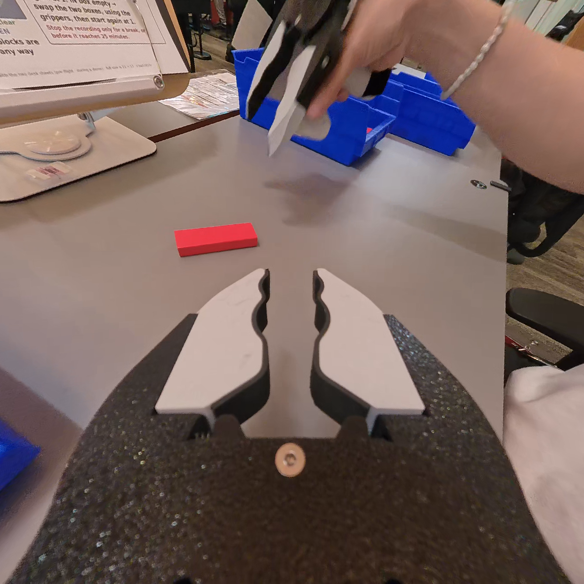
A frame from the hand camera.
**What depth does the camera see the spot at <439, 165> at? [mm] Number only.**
561

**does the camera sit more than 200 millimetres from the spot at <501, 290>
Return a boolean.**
True

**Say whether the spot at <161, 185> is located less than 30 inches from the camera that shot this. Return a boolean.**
True

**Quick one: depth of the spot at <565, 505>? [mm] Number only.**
191

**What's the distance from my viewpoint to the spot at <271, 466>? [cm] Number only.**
4.8

